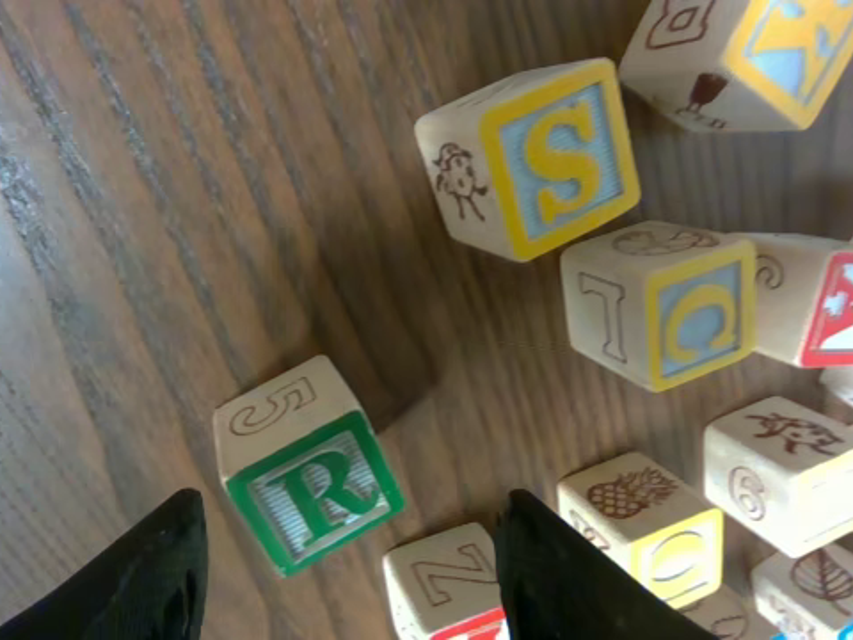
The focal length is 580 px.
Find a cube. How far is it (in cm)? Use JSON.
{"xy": [304, 472], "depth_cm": 11.2}
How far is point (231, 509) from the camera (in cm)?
14.4
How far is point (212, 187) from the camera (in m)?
0.121
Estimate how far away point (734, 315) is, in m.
0.130
